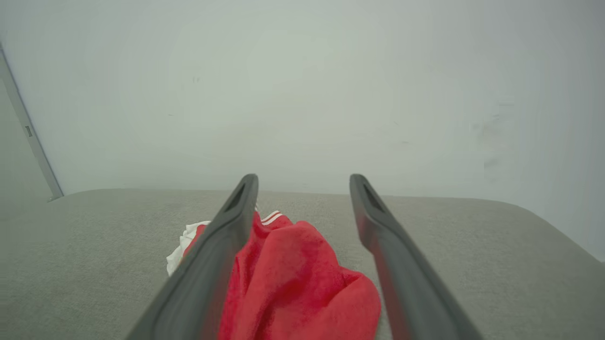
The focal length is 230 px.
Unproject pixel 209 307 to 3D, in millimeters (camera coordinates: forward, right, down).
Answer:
(61, -25, 38)

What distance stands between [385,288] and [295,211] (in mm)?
358

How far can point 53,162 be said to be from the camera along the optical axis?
2.710ft

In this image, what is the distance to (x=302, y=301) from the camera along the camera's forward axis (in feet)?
0.730

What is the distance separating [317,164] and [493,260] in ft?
1.414

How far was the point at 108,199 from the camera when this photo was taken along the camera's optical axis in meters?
0.532

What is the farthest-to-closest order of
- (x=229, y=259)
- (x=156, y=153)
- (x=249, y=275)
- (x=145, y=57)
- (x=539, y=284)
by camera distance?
(x=156, y=153) → (x=145, y=57) → (x=539, y=284) → (x=249, y=275) → (x=229, y=259)

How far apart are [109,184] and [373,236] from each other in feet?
3.363

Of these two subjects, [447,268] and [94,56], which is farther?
[94,56]

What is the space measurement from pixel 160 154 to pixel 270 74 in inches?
17.36

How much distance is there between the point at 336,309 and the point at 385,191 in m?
0.479

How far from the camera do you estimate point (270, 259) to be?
0.212 metres

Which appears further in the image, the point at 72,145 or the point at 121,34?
the point at 72,145

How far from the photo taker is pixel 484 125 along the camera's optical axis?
541mm

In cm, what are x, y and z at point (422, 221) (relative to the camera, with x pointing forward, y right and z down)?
(38.2, 20.2, 9.0)

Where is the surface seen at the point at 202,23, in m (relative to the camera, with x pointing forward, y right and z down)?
(0.572, -0.251, -0.365)

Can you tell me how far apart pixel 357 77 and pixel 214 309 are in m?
0.578

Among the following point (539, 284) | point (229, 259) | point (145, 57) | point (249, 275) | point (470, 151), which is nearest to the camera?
point (229, 259)

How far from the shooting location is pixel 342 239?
0.342m

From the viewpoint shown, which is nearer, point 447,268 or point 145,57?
point 447,268

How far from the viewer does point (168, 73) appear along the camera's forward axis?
2.067ft

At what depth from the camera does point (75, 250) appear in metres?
0.345

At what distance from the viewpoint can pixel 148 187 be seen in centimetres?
78.0
